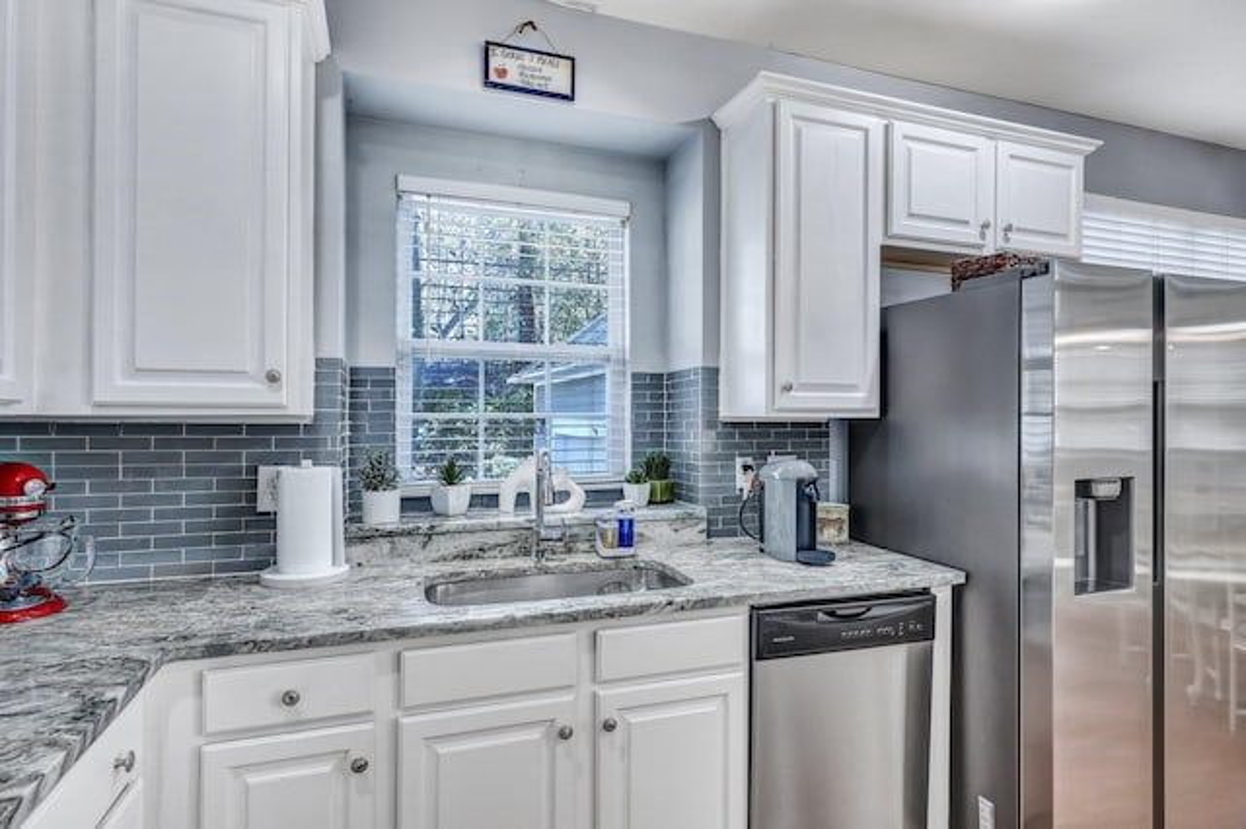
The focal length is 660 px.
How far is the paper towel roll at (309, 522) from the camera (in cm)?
175.4
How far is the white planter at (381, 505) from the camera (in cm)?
205.7
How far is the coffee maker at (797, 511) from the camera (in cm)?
210.2
